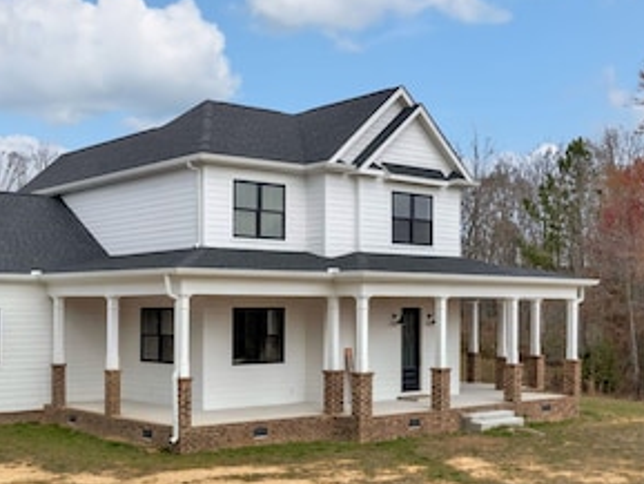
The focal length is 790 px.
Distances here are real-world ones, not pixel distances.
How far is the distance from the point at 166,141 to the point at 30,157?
1982 inches

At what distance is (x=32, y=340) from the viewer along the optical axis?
1687 cm

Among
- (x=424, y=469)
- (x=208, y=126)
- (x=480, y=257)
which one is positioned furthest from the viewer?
(x=480, y=257)

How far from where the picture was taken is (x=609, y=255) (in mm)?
35968

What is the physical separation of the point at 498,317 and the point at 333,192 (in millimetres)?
20793

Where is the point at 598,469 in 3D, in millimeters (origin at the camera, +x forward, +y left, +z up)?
(13658, -4561, -3830)

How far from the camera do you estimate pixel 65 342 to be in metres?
17.4

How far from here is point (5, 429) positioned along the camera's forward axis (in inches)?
612

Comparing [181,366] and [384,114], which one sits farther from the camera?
[384,114]

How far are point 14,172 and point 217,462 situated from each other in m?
56.0

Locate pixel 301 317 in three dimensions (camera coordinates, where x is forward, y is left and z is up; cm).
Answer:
(1819, 49, -177)

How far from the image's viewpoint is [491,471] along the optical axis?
13087 millimetres

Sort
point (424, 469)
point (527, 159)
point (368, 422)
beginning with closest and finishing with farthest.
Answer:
point (424, 469), point (368, 422), point (527, 159)

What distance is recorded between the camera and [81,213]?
20.3 m

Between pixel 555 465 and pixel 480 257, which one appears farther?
pixel 480 257

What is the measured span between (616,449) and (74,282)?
11.4m

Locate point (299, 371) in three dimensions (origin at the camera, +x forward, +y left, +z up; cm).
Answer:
(1802, 54, -299)

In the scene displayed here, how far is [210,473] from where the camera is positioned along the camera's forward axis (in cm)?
1209

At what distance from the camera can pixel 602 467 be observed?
13884mm

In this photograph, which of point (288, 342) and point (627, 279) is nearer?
point (288, 342)

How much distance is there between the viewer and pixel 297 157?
61.0 feet

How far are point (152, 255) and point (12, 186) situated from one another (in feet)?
163

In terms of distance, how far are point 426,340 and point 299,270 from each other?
6.01 meters
